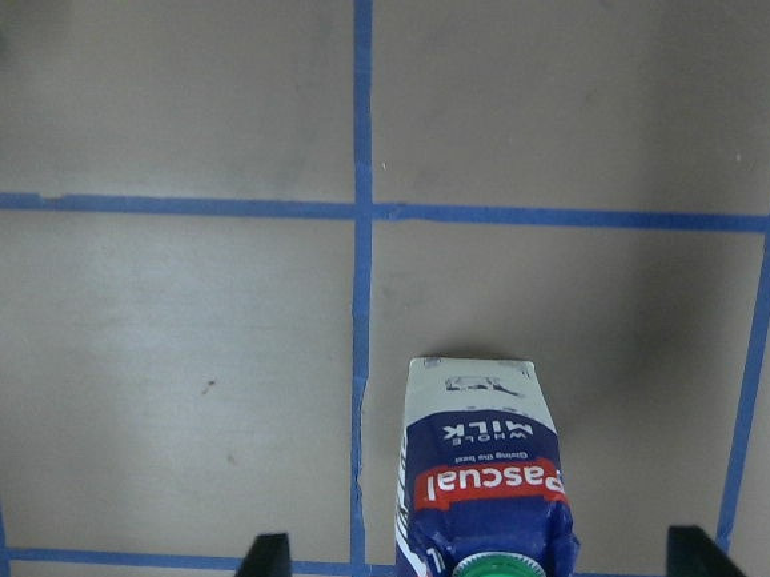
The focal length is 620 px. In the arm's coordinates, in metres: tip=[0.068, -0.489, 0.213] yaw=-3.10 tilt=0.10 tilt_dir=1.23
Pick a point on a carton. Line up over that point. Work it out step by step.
Carton: pixel (482, 488)
Spot straight below the gripper: (467, 419)
Offset right in the picture ≈ 0.005 m
Offset up in the picture ≈ -0.010 m
Picture right, in the arm's axes = (cos(yaw), sin(yaw)) = (cos(-3.10), sin(-3.10)) = (-0.999, -0.042)
Picture up, in the arm's axes = (-sin(yaw), cos(yaw)) = (0.042, -0.999)
Move = offset right × picture right + offset up × picture up = 0.005 × (-0.999, -0.042) + (-0.010) × (0.042, -0.999) = (-0.005, 0.010) m
Target = tip + move = (0.068, -0.489) + (-0.005, 0.010) = (0.063, -0.479) m
Length of the move = √((-0.005)² + 0.010²) = 0.011 m
Lined up already (within 0.02 m)? 0.011 < 0.02, so yes
